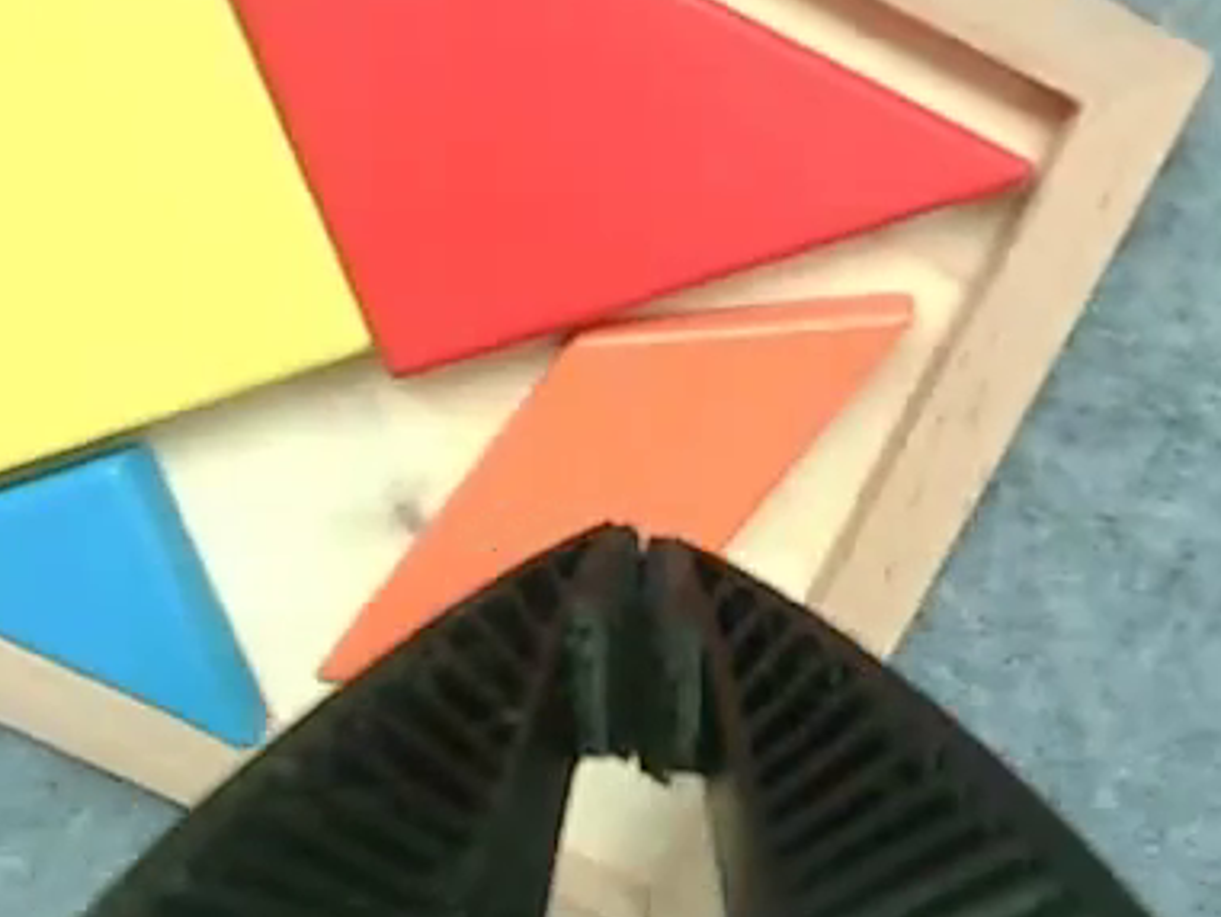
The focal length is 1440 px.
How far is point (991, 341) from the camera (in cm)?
14.3
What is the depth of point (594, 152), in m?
0.139
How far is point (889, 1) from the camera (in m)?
0.136
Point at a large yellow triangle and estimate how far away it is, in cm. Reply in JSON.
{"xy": [78, 232], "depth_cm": 14.3}
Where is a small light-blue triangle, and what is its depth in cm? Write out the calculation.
Position in the image: (78, 565)
Endpoints: (42, 654), (138, 447)
Size in pixels = √((138 - 42)² + (654 - 447)²) = 228 px
True size ≈ 2.4 cm
Depth = focal length × true size / size in pixels = 1440 × 2.4 / 228 = 15.2 cm
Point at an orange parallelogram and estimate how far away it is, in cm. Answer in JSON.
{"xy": [639, 444], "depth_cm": 14.6}
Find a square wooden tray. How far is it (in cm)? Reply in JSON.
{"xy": [1136, 152], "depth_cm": 13.9}
